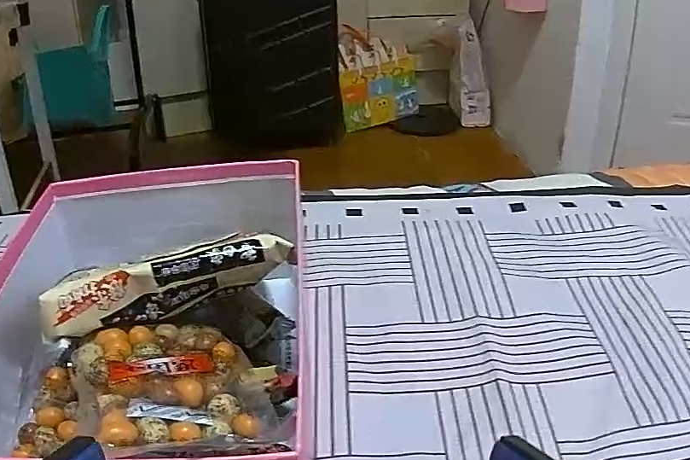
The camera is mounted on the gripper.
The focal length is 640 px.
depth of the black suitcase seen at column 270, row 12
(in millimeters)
1470 mm
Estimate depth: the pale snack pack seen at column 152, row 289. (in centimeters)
36 cm
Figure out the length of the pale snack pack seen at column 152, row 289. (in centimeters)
15 cm
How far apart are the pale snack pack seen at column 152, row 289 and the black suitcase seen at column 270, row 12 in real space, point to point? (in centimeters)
131 cm
